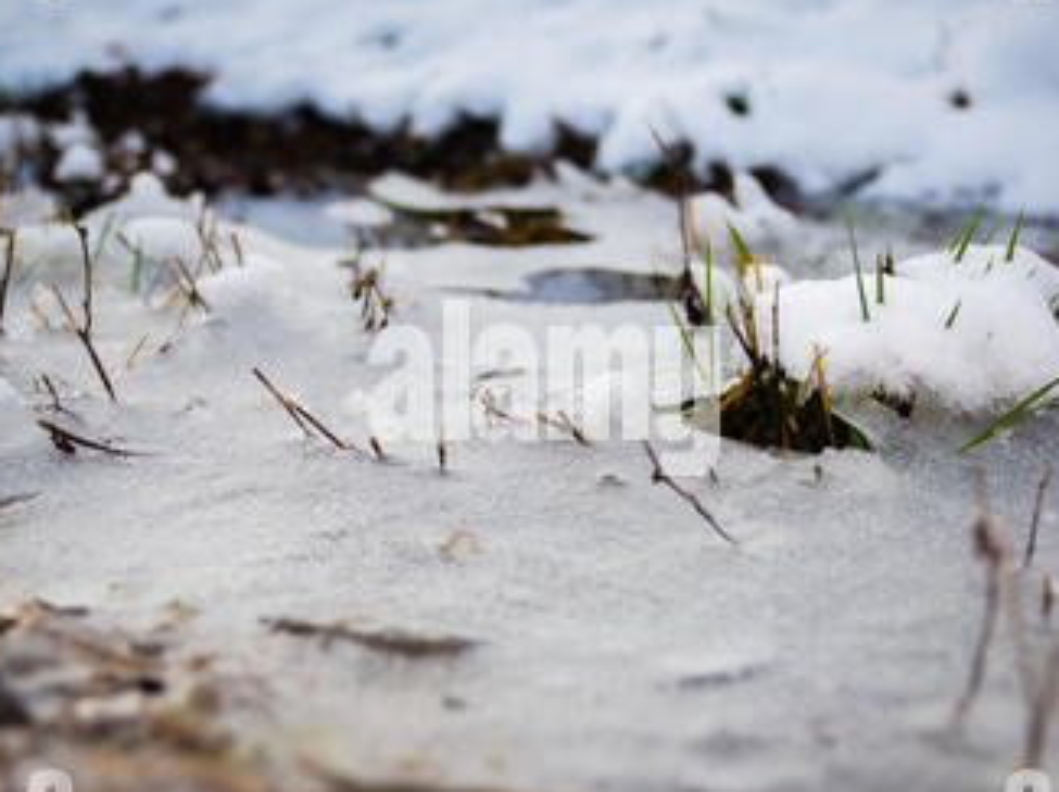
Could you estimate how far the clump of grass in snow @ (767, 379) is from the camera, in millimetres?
675

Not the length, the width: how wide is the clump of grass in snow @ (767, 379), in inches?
4.4

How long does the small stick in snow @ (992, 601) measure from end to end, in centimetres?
10.4

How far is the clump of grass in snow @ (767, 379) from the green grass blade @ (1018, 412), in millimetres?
150

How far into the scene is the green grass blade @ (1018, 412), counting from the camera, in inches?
24.5

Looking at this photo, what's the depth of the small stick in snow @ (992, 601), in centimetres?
44.5

